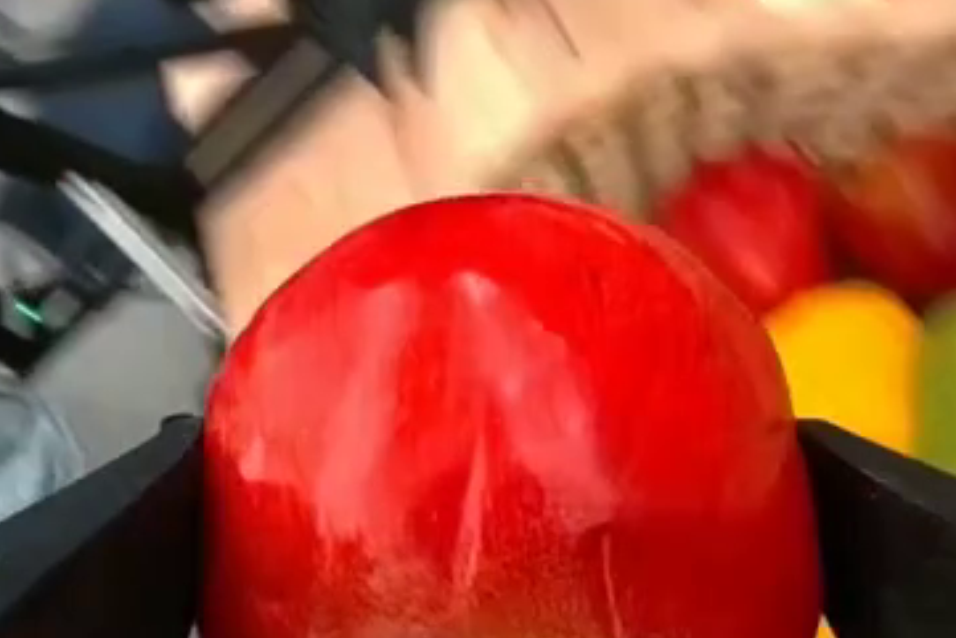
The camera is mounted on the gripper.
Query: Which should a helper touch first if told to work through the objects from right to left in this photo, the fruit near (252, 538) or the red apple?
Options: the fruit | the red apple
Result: the red apple
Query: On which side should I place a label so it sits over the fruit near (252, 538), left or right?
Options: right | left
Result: left
